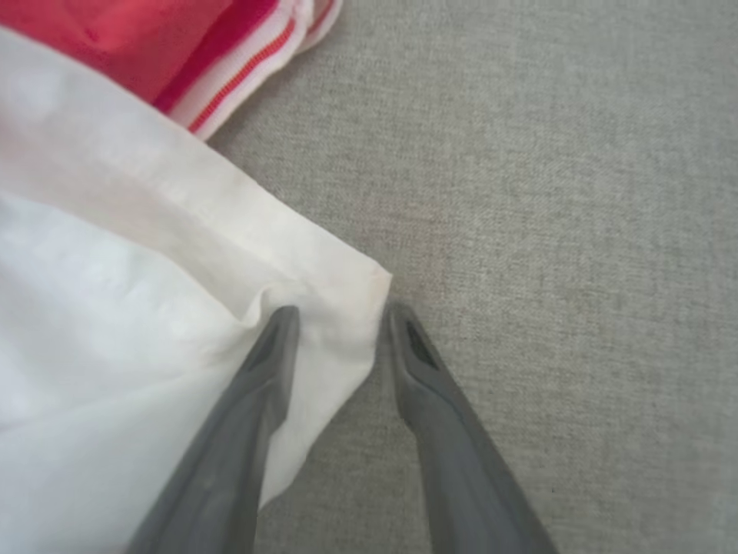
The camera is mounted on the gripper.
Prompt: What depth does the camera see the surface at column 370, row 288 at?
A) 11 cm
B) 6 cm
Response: A) 11 cm

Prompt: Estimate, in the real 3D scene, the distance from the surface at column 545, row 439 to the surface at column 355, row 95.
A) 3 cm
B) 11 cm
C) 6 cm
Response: B) 11 cm

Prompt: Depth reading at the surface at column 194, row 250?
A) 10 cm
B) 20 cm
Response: A) 10 cm

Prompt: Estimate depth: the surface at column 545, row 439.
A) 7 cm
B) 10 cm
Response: B) 10 cm

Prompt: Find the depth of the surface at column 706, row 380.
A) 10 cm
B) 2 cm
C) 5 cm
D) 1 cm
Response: A) 10 cm

